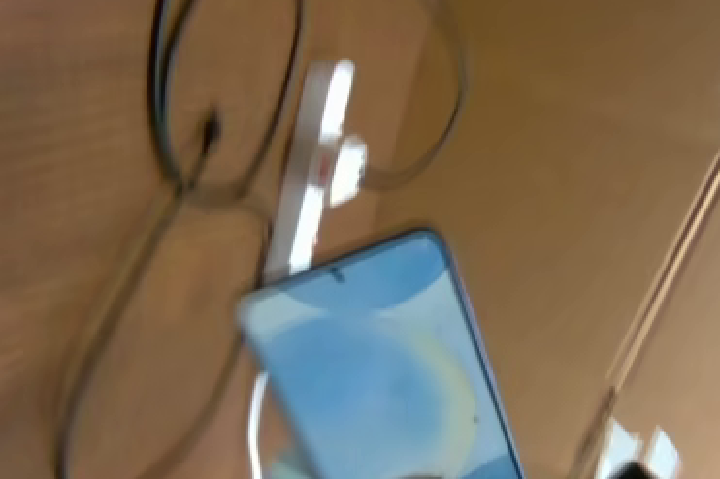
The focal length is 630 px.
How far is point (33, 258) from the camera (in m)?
0.294
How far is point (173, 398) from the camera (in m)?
0.498
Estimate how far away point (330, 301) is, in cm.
22.6
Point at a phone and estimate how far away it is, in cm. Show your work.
Position in the image: (360, 332)
Endpoints: (305, 459), (494, 387)
Apparent size = √((494 - 305)² + (459 - 387)²) = 202 px
Physical size ≈ 7.9 cm
Distance = focal length · physical size / apparent size = 630 · 7.9 / 202 = 24.6 cm
